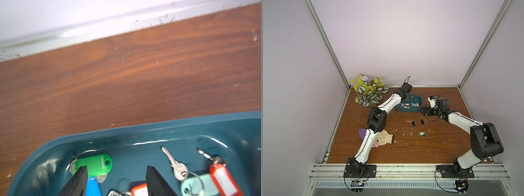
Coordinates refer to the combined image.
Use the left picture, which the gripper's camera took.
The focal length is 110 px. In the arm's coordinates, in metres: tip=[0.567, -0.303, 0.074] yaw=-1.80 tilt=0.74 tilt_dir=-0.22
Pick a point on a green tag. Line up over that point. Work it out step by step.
Green tag: at (95, 163)
Going straight down, the gripper lands at: (114, 158)
Offset right in the image ≈ -0.024 m
Offset up in the image ≈ -0.004 m
Image right, in the arm's axes = (cos(yaw), sin(yaw)) = (cos(-1.80), sin(-1.80)) = (-0.227, -0.974)
Image up, in the arm's axes = (-sin(yaw), cos(yaw)) = (0.974, -0.227)
Move = offset right × image right + offset up × image up = -0.024 × (-0.227, -0.974) + (-0.004) × (0.974, -0.227) = (0.002, 0.024) m
Target = tip + move = (0.567, -0.303) + (0.002, 0.024) = (0.569, -0.279) m
Length of the move = √(0.002² + 0.024²) = 0.024 m
Lined up before the move (within 0.02 m)? 0.024 ≥ 0.02, so no
